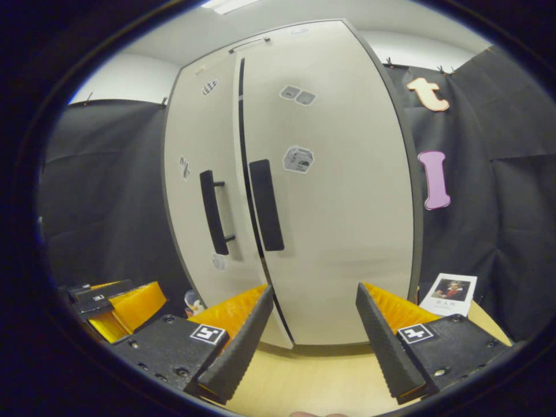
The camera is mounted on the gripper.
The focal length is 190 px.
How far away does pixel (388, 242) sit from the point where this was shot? About 24.8 cm from the camera.
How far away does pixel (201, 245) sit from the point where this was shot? About 34.3 cm from the camera.
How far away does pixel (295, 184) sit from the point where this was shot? About 27.1 cm from the camera.
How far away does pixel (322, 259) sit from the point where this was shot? About 27.9 cm from the camera.
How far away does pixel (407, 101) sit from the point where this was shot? About 58.0 cm from the camera.
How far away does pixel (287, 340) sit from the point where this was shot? About 30.8 cm from the camera.
